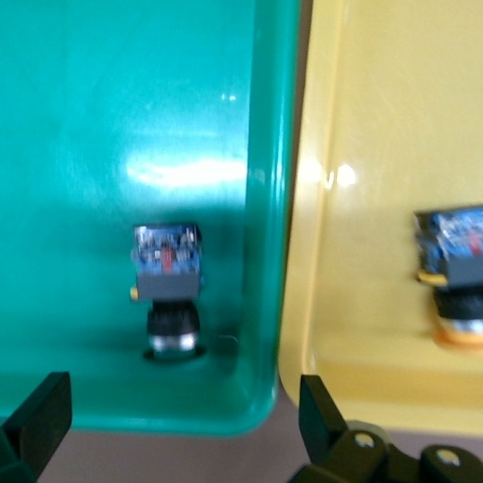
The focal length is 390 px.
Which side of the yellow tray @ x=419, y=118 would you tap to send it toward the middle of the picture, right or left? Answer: right
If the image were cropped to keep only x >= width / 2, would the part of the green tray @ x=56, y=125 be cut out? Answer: yes
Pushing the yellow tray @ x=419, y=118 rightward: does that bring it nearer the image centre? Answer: no
